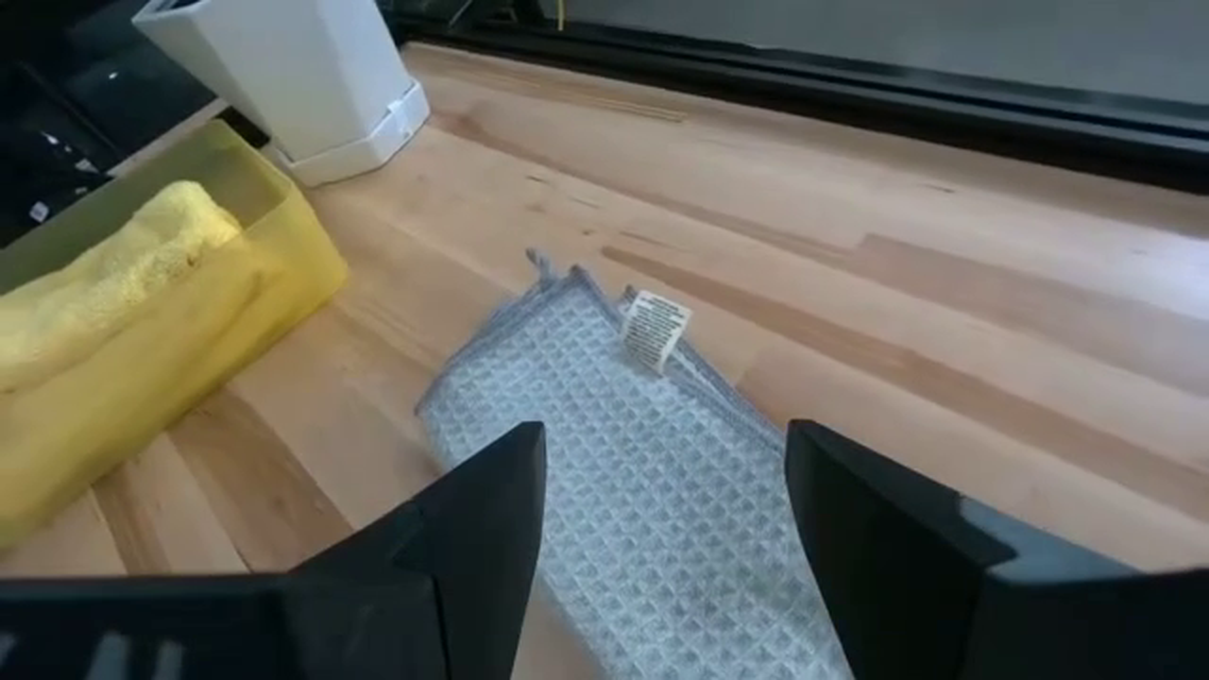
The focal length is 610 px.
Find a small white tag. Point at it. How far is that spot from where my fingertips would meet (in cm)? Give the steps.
Where the fingertips would meet: pixel (673, 446), depth ≈ 10.9 cm
Small white tag: pixel (656, 318), depth ≈ 28.1 cm
Forward = object depth - fingertip depth = 28.1 - 10.9 = 17.2 cm
Right of the fingertips ≈ 0.9 cm
Down from the fingertips ≈ -2.9 cm
Distance = √(forward² + right² + down²) = √(17.2² + 0.9² + (-2.9)²) = 17.5 cm
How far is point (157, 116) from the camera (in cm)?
287.1
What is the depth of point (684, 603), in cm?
21.1
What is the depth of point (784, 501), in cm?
22.3
